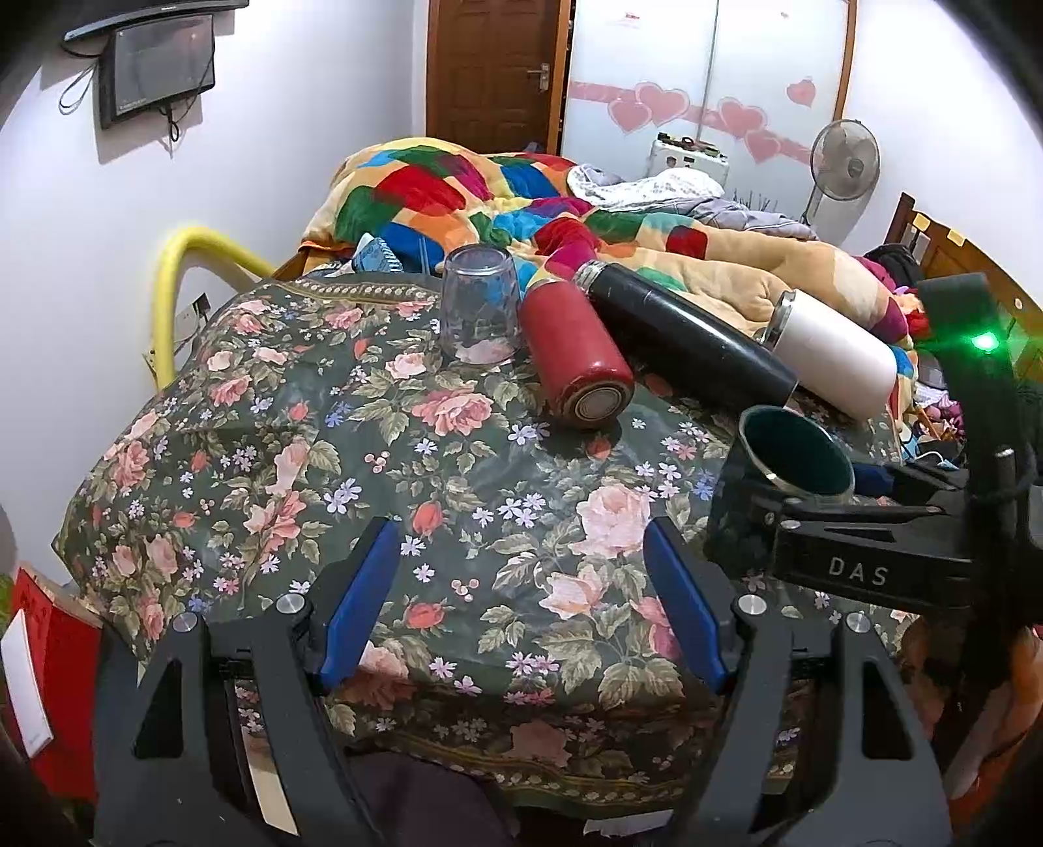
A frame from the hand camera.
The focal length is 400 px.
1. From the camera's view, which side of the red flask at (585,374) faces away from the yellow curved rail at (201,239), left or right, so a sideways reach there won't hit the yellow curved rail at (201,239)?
Right.
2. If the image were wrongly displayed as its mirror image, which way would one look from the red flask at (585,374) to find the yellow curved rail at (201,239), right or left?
Right.
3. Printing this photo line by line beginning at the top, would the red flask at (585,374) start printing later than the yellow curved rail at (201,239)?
Yes.
